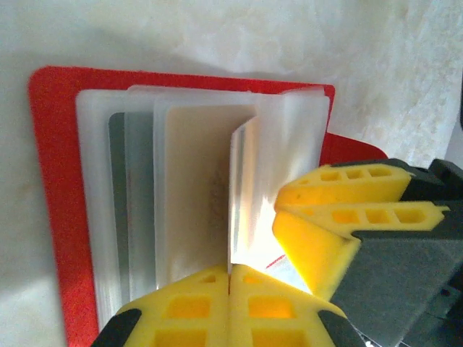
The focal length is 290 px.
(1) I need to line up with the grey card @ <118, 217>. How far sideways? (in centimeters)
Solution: 3.6 cm left
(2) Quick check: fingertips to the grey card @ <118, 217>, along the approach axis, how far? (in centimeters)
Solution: 0.7 cm
